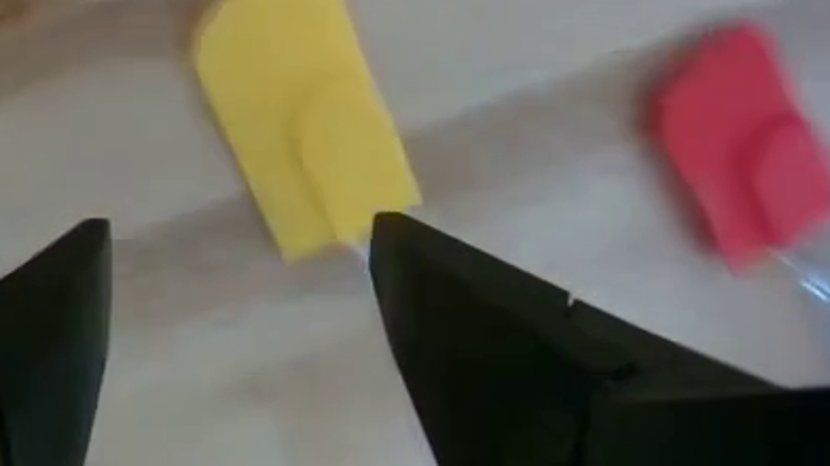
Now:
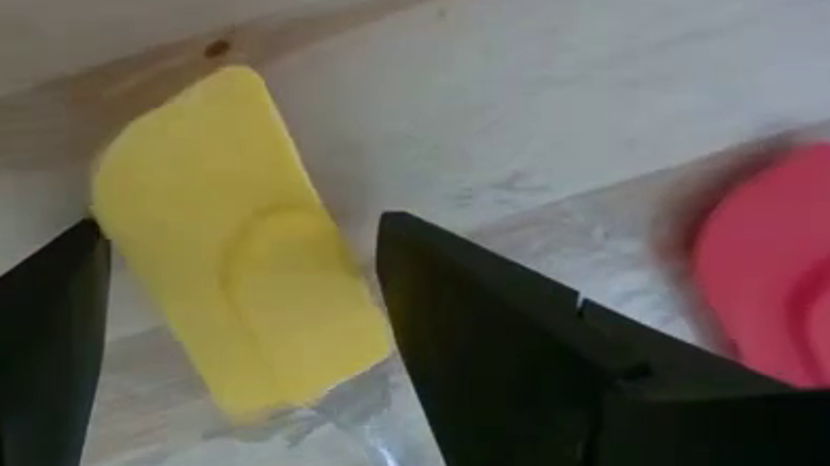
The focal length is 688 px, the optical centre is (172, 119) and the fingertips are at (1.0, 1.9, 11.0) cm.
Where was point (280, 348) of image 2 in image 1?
[338, 195]
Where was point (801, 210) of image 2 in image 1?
[735, 82]
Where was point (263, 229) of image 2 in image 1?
[323, 97]
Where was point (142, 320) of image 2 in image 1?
[230, 184]
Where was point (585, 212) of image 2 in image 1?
[569, 93]
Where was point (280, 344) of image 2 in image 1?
[338, 191]
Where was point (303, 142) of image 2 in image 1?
[357, 22]
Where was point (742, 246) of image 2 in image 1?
[693, 114]
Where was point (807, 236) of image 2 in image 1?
[746, 106]
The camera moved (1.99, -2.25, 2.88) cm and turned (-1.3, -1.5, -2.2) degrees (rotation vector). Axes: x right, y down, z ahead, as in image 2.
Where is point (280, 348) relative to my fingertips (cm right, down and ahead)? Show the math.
Match in image 1: (338, 195)
Lens distortion: small
Corrected for the turn = (338, 195) rotated by (1.3, 1.5, 2.2) degrees = (354, 186)
Disparity in y = 186 - 348 = -162 px
Pixels from centre = 186 - 119 = 67 px
Depth = (focal length * move down - pixels from centre * move ahead) / disparity = (688 * (-2.25) - 67 * 2.88) / (-162) = (-1548 - 192.96) / (-162) = -1740.96 / (-162) = 10.7 cm
Right of the camera = (x - centre x) * depth / focal length = (280 - 172) * 10.7 / 688 = 1.7 cm
Down from the camera = (y - centre y) * depth / focal length = (348 - 119) * 10.7 / 688 = 3.6 cm
From the fingertips = (right, down, depth) - fingertips = (1.7, 3.6, 10.7) - (1.0, 1.9, 11.0) = (0.7, 1.7, -0.3) cm
Between the fingers? maybe
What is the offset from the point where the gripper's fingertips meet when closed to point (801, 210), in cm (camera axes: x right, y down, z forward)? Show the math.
Match in image 1: (735, 82)
Lens distortion: small
Corrected for the turn = (735, 82) rotated by (1.3, 1.5, 2.2) degrees = (768, 88)
Disparity in y = 88 - 210 = -122 px
Pixels from centre = 88 - 119 = -31 px
Depth = (focal length * move down - pixels from centre * move ahead) / disparity = (688 * (-2.25) - (-31) * 2.88) / (-122) = (-1548 - (-89.28)) / (-122) = -1458.72 / (-122) = 12.0 cm
Right of the camera = (x - centre x) * depth / focal length = (801 - 172) * 12.0 / 688 = 11.0 cm
Down from the camera = (y - centre y) * depth / focal length = (210 - 119) * 12.0 / 688 = 1.6 cm
From the fingertips = (right, down, depth) - fingertips = (11.0, 1.6, 12.0) - (1.0, 1.9, 11.0) = (10.0, -0.3, 1.0) cm
Between the fingers? no
